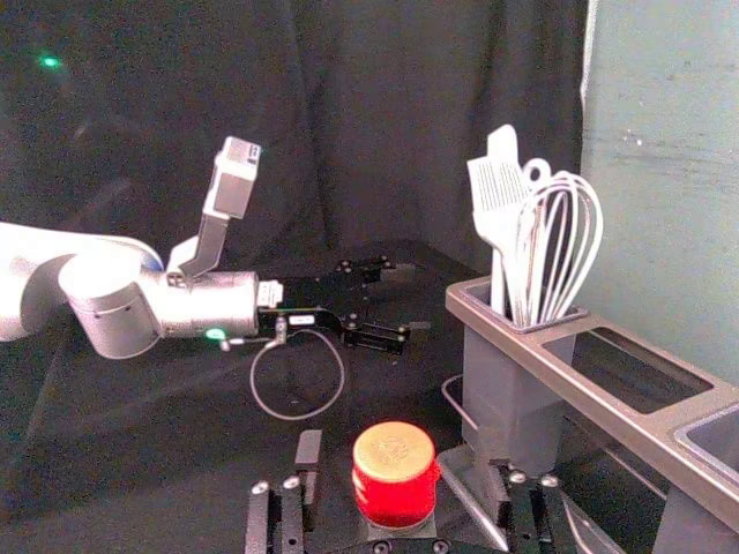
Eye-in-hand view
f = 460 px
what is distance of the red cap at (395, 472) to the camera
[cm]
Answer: Close to 15.0 cm.
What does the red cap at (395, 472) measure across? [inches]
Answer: I'd put it at 1.2 in.
